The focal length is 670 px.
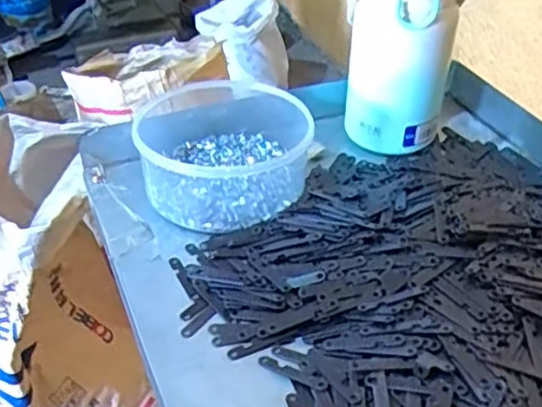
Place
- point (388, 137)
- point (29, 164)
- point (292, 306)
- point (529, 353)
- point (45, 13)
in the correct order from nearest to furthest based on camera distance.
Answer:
1. point (529, 353)
2. point (292, 306)
3. point (388, 137)
4. point (29, 164)
5. point (45, 13)

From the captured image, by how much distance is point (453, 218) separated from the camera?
20.67 inches

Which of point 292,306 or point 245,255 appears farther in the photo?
point 245,255

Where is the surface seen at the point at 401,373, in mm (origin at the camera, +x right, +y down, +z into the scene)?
(81, 105, 410)

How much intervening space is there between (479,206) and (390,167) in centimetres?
10.6

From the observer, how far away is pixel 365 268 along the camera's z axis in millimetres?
492

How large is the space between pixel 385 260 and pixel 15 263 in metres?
0.71

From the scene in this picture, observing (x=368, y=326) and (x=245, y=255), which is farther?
(x=245, y=255)

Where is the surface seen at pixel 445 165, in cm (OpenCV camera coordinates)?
(16.2, -3.5, 62.9)

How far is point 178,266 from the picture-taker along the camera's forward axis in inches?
20.20

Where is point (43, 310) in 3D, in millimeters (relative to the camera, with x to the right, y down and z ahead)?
(-423, 199, 1230)

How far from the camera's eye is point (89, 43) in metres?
2.82

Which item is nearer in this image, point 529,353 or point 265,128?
point 529,353

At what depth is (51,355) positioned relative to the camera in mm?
1241

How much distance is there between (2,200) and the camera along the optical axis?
124.2 centimetres

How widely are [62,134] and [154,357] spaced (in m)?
0.91

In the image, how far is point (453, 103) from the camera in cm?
74.2

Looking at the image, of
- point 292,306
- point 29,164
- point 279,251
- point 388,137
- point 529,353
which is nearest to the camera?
point 529,353

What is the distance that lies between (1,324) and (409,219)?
787 mm

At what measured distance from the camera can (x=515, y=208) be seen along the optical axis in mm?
539

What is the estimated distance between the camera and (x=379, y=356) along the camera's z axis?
0.42 meters

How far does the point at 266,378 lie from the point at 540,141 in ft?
1.23

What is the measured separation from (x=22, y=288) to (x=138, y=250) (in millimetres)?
572
